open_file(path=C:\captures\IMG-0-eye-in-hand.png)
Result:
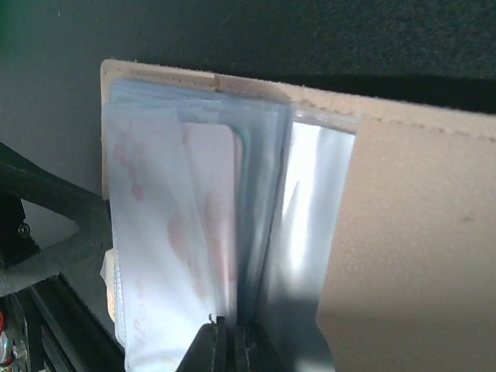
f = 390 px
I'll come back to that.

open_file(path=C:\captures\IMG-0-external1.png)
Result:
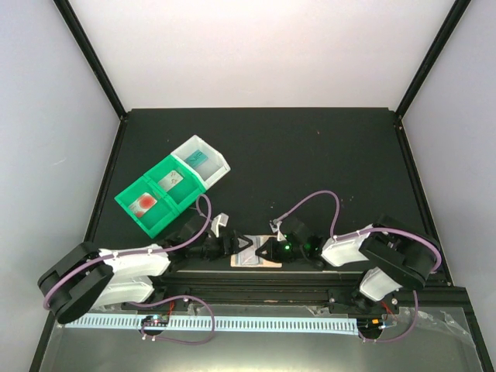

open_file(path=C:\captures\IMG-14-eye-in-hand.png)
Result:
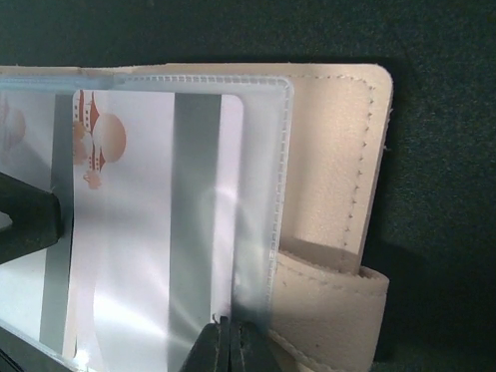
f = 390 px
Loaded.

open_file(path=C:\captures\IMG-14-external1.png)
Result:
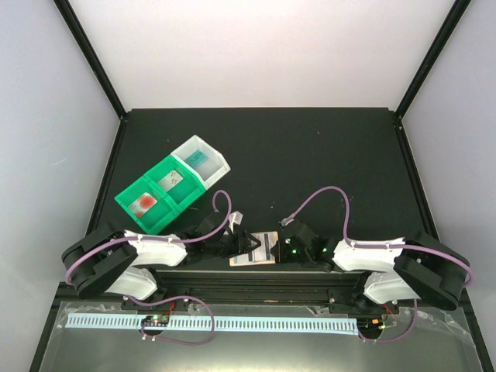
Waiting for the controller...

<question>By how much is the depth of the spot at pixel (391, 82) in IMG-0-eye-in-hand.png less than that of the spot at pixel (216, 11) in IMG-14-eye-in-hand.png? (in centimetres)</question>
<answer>3.8cm</answer>
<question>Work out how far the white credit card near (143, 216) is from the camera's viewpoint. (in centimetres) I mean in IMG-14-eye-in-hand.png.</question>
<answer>Around 10.2cm</answer>
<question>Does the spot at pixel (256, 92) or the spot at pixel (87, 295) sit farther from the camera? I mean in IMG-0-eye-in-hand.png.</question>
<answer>The spot at pixel (87, 295)</answer>
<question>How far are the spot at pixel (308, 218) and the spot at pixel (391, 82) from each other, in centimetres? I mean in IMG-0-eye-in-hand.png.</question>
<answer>Around 2.9cm</answer>
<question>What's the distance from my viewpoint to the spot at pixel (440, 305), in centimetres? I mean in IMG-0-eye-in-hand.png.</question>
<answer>Around 6.3cm</answer>
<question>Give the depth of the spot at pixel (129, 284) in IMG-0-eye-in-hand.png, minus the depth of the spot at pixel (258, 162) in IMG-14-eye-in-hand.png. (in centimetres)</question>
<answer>2.9cm</answer>
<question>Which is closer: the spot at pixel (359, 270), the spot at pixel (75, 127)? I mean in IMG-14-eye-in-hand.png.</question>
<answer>The spot at pixel (359, 270)</answer>
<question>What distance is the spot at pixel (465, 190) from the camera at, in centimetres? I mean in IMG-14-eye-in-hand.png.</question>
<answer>Around 7.6cm</answer>
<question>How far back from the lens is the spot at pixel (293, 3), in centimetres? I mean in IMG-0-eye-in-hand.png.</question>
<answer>Around 8.0cm</answer>
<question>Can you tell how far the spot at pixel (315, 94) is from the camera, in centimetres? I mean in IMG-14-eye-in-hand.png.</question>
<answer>Around 8.6cm</answer>
